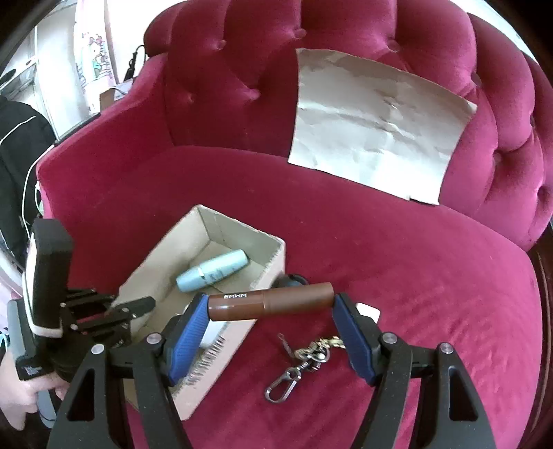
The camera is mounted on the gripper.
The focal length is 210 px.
The camera is separated from the paper sheet at [377, 128] by 0.304 metres.
The estimated depth of the backrest at [235, 79] from the camera is 0.360 metres.
The scene depth at the surface at [261, 341] is 0.210 metres.
The distance from the camera to the keychain at [304, 359] comes out to 0.192 metres.
